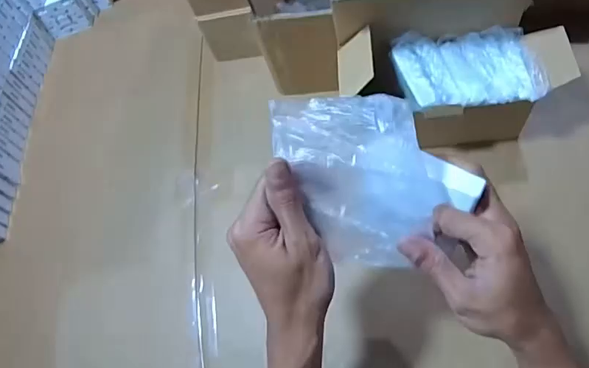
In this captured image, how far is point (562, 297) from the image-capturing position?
0.427 m

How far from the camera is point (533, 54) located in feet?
1.462

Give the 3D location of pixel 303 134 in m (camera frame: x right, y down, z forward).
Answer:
(0.006, -0.033, 0.305)

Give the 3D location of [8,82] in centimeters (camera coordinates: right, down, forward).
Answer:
(-49.4, -15.6, 65.1)

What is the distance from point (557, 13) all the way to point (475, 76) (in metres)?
0.219

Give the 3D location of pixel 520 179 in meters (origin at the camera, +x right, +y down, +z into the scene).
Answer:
(0.273, -0.001, 0.505)

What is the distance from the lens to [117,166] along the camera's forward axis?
623 mm

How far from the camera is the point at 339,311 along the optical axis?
491 mm

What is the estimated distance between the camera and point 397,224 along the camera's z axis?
313 millimetres

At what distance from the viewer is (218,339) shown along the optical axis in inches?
19.77

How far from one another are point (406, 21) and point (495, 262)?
11.76 inches

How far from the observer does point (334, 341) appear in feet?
1.582

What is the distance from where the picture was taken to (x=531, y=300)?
0.277 meters

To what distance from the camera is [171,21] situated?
71.0 cm
